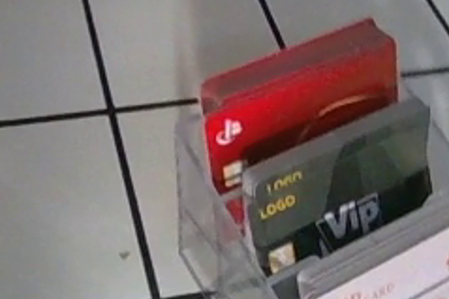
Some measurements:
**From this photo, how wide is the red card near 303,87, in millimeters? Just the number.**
38

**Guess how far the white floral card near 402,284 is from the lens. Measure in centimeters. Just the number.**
27

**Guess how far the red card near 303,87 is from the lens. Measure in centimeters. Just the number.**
28

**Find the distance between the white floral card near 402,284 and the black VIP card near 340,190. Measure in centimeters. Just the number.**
4

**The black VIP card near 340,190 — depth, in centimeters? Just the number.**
28

